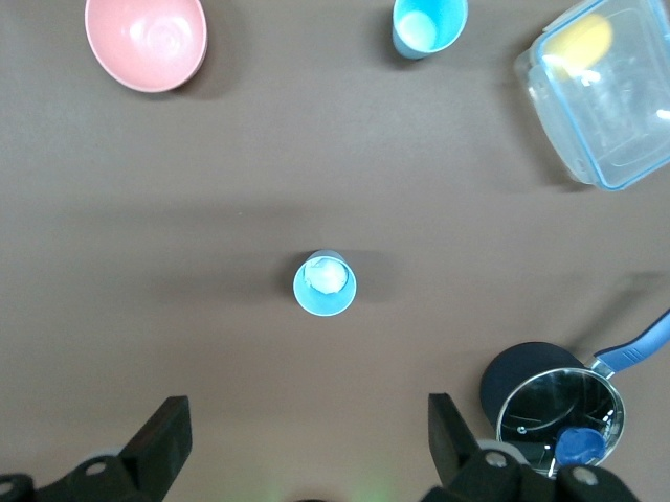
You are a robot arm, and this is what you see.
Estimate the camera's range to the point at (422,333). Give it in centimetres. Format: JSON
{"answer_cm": 59.5}
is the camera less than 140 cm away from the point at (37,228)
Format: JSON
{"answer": true}
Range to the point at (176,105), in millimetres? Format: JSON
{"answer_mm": 516}
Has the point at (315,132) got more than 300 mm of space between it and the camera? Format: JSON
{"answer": true}
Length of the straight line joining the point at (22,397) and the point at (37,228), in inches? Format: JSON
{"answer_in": 10.9}
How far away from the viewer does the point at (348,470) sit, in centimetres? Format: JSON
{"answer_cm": 65.4}
